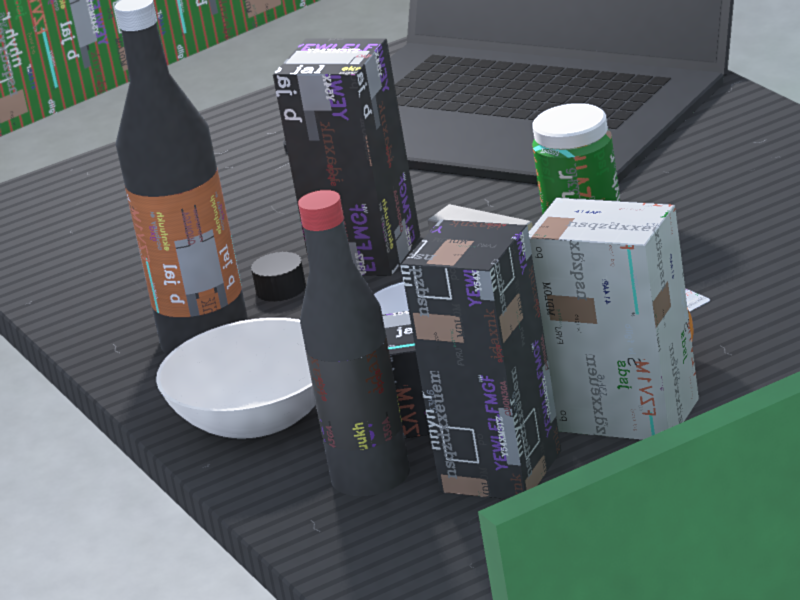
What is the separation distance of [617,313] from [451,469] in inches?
6.54

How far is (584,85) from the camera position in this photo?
2.67 metres

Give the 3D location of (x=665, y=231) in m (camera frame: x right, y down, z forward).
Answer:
(0.193, -0.050, 2.061)

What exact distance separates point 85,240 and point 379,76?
35.8cm

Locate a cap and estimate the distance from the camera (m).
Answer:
(278, 276), 2.392 m

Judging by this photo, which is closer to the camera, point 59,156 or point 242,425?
point 242,425

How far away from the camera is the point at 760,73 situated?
490.4 cm

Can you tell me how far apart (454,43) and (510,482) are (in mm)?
835

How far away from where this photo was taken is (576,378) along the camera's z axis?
2.11 meters

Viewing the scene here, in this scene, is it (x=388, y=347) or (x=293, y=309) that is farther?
(x=293, y=309)

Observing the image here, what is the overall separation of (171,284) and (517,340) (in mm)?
389

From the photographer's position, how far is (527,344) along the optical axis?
2.04 meters

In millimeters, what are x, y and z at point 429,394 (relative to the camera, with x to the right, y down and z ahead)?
(21, 68, 2050)

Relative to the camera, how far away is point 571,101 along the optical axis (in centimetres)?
263.9

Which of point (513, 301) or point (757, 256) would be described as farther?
point (757, 256)

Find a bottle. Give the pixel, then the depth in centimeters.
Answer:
[173, 192], 226.3 centimeters

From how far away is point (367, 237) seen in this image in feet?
7.87

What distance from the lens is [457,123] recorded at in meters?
2.64

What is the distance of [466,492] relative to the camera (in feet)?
6.83
